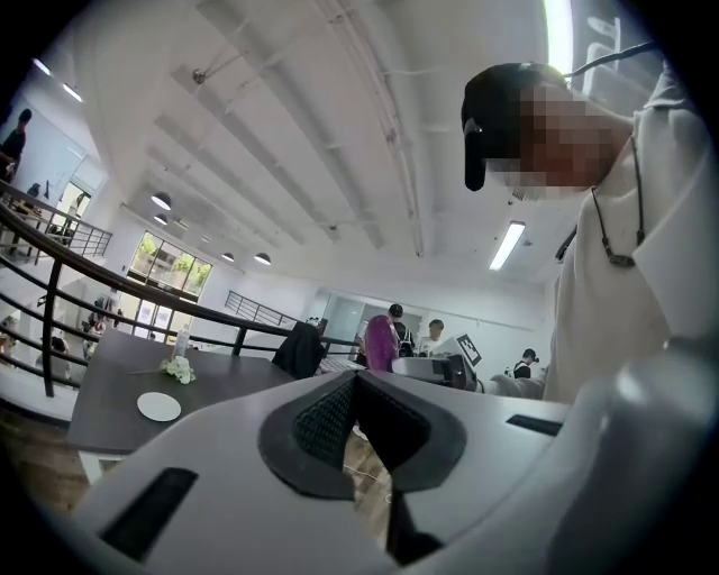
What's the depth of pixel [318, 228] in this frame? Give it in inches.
The camera sees pixel [318, 228] at a depth of 185.9 inches.
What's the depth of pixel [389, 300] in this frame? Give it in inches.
The camera sees pixel [389, 300] at a depth of 161.5 inches.
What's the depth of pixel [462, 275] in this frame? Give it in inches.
The camera sees pixel [462, 275] at a depth of 136.5 inches.
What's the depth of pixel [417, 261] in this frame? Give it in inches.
The camera sees pixel [417, 261] at a depth of 159.7 inches.
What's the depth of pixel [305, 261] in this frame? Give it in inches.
The camera sees pixel [305, 261] at a depth of 229.2 inches.
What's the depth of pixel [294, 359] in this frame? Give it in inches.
The camera sees pixel [294, 359] at a depth of 53.4 inches.
